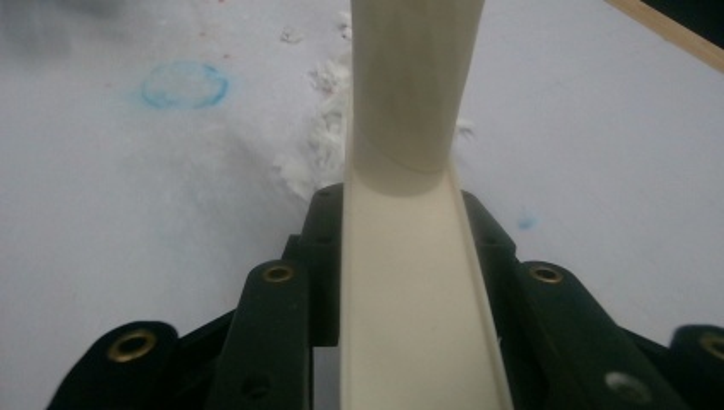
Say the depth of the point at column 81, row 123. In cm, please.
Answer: 19.6 cm
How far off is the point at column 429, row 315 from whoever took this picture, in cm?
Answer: 7.1 cm
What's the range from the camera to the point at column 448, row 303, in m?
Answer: 0.072 m
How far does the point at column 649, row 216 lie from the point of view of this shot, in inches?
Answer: 8.3 in
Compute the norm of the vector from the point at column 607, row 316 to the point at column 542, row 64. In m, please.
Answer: 0.276 m
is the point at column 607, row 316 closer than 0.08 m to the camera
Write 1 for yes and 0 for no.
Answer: 1
